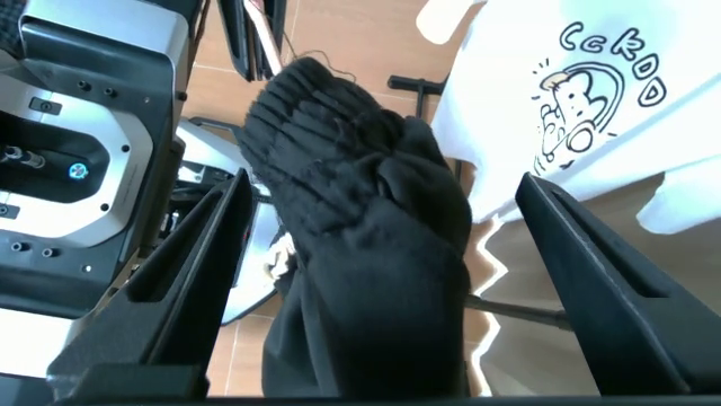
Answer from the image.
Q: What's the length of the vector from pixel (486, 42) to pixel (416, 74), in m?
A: Estimated: 0.776 metres.
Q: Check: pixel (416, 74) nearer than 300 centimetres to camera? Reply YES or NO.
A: YES
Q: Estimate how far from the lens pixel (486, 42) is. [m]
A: 0.628 metres, roughly.
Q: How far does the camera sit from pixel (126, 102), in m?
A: About 0.389 metres from the camera.
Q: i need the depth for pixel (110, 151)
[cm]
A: About 35.9 centimetres from the camera.
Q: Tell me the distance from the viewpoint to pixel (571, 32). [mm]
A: 492 millimetres, roughly.
